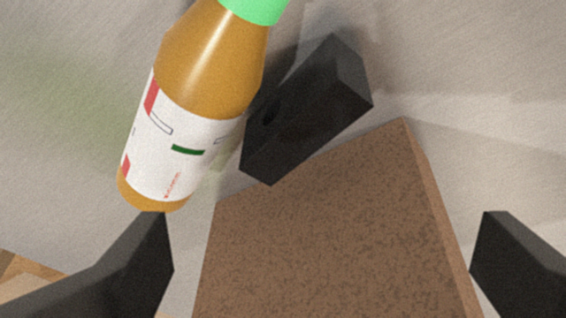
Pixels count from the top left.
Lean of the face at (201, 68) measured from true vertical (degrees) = 67
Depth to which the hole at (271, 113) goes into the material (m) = 0.004
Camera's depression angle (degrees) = 44
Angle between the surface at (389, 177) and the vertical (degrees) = 0
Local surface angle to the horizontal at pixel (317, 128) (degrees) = 0
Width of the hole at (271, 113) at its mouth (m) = 0.015
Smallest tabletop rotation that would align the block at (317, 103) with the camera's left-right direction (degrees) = 51
